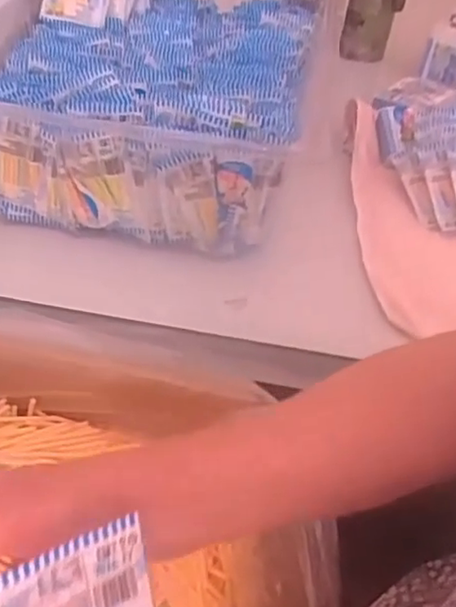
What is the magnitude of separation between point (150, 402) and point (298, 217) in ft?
0.698

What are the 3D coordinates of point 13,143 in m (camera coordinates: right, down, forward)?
(-0.182, -0.135, 0.525)

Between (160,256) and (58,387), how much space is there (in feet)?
0.571

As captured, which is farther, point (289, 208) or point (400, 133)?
point (400, 133)

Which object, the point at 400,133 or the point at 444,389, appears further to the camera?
the point at 400,133

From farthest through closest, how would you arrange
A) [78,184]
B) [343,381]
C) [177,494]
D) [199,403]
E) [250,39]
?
[250,39] → [78,184] → [199,403] → [343,381] → [177,494]

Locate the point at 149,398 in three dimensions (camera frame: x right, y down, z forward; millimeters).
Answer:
(-56, 69, 443)

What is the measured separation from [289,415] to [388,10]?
0.793 m

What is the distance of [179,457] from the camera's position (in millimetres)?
314

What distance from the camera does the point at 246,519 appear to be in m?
0.321

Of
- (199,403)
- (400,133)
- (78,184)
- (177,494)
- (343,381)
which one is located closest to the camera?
(177,494)

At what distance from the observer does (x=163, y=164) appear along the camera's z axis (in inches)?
20.62

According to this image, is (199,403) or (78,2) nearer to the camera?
(199,403)

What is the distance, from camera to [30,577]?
235 mm

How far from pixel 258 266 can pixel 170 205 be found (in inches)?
3.70

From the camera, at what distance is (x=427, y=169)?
25.87 inches

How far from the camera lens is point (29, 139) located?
20.51 inches

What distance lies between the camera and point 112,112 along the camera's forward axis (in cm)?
53.9

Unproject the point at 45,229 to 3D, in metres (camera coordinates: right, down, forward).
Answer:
(-0.175, -0.071, 0.591)

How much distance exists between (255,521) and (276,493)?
0.018 meters

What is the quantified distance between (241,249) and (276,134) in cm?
10.7

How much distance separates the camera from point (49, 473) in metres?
0.298

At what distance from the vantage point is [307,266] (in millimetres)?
553
